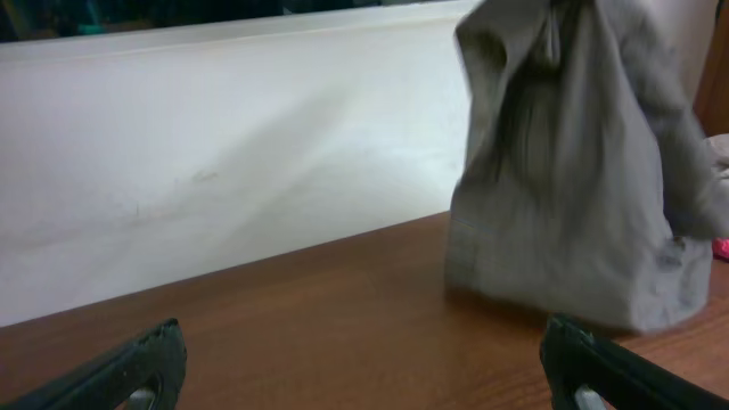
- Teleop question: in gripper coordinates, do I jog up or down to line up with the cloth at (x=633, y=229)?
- Down.
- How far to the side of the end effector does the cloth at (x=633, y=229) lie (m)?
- 0.272 m right.
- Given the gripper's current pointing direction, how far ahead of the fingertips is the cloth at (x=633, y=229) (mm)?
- 253 mm.
